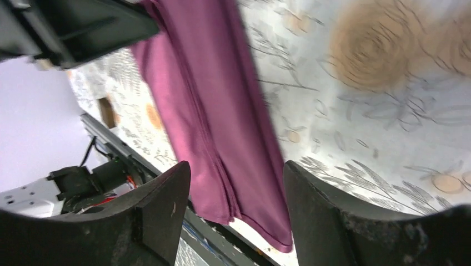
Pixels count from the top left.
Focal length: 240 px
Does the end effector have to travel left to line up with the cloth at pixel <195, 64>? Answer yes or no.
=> Yes.
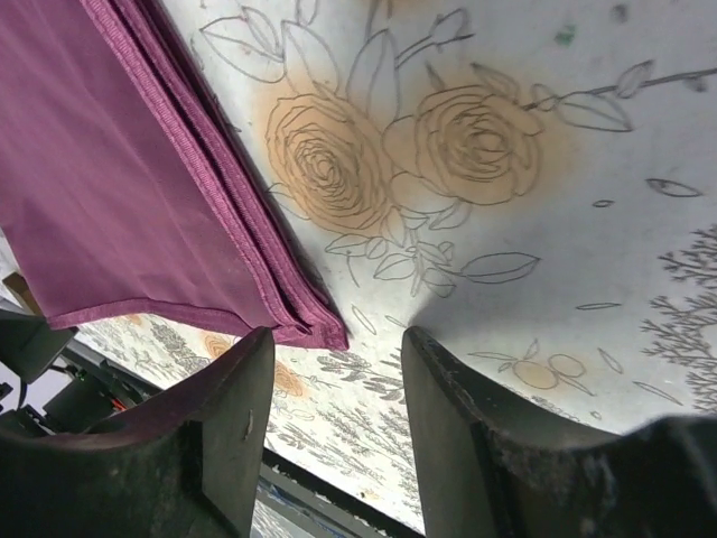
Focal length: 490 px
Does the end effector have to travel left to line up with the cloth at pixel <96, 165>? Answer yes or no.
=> Yes.
